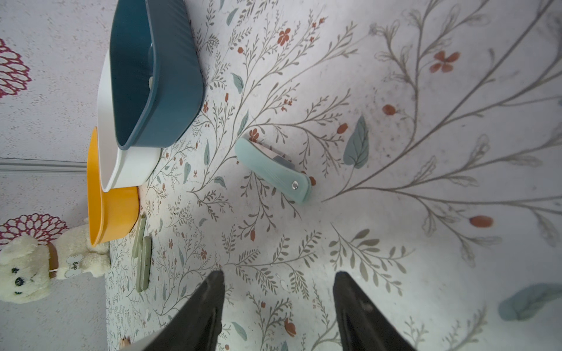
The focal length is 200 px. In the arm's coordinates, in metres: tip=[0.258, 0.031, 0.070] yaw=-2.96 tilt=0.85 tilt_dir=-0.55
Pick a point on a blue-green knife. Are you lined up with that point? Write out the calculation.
Blue-green knife: at (268, 165)
Going straight down, the gripper lands at: (336, 251)
Gap right in the picture ≈ -0.061 m
Gap up in the picture ≈ 0.062 m
Picture right, in the arm's axes = (cos(yaw), sin(yaw)) = (cos(-2.96), sin(-2.96)) = (-0.984, -0.181)
Picture up, in the arm's axes = (-sin(yaw), cos(yaw)) = (0.181, -0.984)
Move = gap right × picture right + gap up × picture up = -0.061 × (-0.984, -0.181) + 0.062 × (0.181, -0.984) = (0.071, -0.050) m
Target = tip + move = (0.258, 0.031) + (0.071, -0.050) = (0.329, -0.019) m
Distance to move = √(0.071² + (-0.050)²) = 0.087 m
Lined up (within 0.02 m)? 0.087 ≥ 0.02, so no
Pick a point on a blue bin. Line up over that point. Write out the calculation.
Blue bin: at (162, 107)
Going straight down, the gripper lands at: (336, 251)
Gap right in the picture ≈ -0.190 m
Gap up in the picture ≈ 0.129 m
Picture right, in the arm's axes = (cos(yaw), sin(yaw)) = (cos(-2.96), sin(-2.96)) = (-0.984, -0.181)
Picture up, in the arm's axes = (-sin(yaw), cos(yaw)) = (0.181, -0.984)
Move = gap right × picture right + gap up × picture up = -0.190 × (-0.984, -0.181) + 0.129 × (0.181, -0.984) = (0.210, -0.093) m
Target = tip + move = (0.258, 0.031) + (0.210, -0.093) = (0.468, -0.062) m
Distance to move = √(0.210² + (-0.093)²) = 0.230 m
Lined up before moving (within 0.02 m)? 0.230 ≥ 0.02, so no
